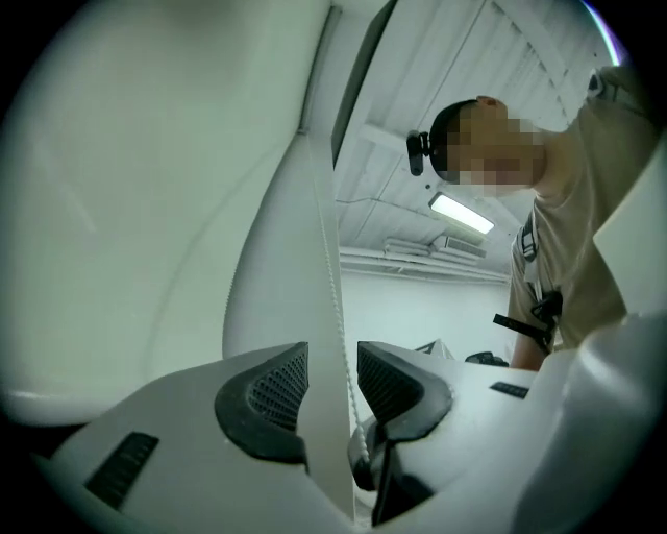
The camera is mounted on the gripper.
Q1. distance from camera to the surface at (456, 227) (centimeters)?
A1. 197.5 centimeters

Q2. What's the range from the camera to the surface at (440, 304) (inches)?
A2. 94.0 inches

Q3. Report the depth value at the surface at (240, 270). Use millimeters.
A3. 296 millimeters

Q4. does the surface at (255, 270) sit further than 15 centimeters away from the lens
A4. yes

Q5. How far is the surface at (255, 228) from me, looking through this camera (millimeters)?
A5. 359 millimeters

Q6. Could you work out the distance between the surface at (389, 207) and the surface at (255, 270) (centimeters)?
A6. 179.4 centimeters

